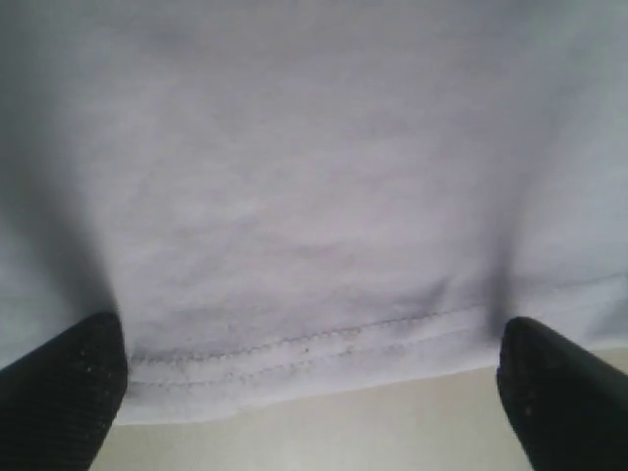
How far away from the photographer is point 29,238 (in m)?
0.119

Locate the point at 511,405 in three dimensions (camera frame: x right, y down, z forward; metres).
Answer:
(0.041, 0.039, 0.100)

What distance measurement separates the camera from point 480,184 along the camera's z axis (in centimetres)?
12.7

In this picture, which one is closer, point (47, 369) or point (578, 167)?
point (47, 369)

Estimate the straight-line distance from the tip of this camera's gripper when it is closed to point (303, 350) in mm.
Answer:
16

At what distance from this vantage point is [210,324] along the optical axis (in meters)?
0.130

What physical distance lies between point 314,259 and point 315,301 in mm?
12

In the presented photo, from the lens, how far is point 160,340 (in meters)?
0.129

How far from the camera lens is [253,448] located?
145mm

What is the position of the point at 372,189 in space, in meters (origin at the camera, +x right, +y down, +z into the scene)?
(0.015, -0.007, 0.124)

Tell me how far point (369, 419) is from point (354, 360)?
0.023 metres

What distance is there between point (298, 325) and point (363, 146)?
52 mm

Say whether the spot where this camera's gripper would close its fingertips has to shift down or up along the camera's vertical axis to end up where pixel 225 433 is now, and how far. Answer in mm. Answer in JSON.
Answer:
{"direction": "down", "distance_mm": 31}

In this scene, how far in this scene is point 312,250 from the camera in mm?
127

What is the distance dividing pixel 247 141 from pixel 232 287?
39 millimetres

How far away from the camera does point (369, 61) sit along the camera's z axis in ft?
0.375

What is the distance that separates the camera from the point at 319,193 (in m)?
0.123

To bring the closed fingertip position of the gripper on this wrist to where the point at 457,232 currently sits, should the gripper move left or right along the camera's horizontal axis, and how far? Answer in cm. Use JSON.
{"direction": "right", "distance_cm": 3.9}

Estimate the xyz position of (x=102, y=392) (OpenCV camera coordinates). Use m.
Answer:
(-0.038, 0.032, 0.089)

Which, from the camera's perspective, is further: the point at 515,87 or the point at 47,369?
the point at 515,87

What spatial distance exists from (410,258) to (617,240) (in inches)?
2.32

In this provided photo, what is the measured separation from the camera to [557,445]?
83 millimetres

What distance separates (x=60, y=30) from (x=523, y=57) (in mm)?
106

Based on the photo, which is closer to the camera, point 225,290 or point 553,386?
point 553,386

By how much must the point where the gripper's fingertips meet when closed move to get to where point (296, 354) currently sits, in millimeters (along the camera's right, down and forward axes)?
(-4, 6, 15)
